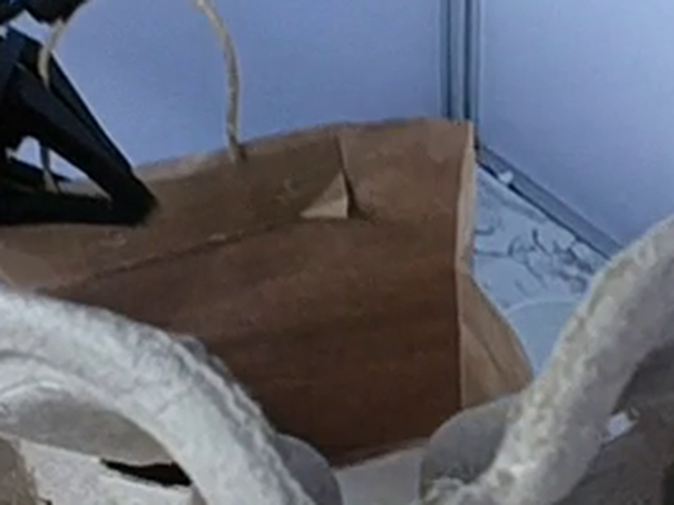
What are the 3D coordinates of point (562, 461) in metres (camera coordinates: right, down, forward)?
(0.019, 0.017, 0.069)

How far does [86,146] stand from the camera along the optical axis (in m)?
0.31

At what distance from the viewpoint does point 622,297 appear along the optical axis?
71 mm

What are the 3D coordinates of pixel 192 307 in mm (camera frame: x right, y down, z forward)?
(-63, 24, 374)

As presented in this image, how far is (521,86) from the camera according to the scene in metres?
0.86

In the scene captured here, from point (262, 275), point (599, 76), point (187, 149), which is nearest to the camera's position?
point (262, 275)

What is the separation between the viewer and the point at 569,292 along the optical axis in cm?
75.8

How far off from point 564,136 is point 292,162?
0.55 metres

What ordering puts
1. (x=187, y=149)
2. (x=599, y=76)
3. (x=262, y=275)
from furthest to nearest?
1. (x=187, y=149)
2. (x=599, y=76)
3. (x=262, y=275)

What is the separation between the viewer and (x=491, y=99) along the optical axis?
915 millimetres

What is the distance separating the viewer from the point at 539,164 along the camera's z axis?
2.907ft

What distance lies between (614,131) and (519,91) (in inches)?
5.33

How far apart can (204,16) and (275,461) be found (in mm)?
735

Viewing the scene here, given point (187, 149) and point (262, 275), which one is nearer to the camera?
point (262, 275)

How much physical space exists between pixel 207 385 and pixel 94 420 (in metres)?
0.03

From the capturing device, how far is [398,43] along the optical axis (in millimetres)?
889

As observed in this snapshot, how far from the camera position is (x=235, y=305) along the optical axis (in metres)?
0.38

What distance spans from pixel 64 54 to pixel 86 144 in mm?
437

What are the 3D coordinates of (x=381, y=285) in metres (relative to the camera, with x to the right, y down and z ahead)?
(0.019, 0.014, 0.375)

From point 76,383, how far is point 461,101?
90.2 cm

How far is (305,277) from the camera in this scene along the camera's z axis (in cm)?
37.1

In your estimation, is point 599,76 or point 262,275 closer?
point 262,275
